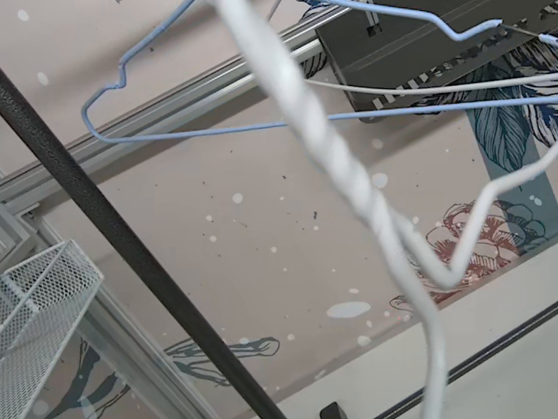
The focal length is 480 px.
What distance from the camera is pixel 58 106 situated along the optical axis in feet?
2.070

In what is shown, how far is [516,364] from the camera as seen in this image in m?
0.544

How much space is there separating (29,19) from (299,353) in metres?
0.523

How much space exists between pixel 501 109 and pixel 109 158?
0.507 metres

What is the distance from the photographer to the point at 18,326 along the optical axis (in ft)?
1.790

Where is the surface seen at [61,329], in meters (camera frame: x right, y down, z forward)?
(-0.185, 0.101, 0.503)

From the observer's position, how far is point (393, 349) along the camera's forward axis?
2.271 ft

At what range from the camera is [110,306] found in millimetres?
715

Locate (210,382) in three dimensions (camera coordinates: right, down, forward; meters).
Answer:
(-0.091, 0.244, 0.782)

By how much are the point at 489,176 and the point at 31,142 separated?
0.565 meters

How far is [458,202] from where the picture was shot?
688 millimetres

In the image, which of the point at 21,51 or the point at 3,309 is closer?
the point at 3,309

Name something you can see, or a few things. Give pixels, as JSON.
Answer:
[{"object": "bare white hanger", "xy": [433, 366]}]

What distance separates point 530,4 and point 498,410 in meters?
0.417

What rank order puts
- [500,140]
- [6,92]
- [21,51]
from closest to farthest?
[6,92] → [21,51] → [500,140]

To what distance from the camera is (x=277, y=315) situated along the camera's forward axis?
748 millimetres

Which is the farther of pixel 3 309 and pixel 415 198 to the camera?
pixel 415 198

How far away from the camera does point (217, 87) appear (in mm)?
586
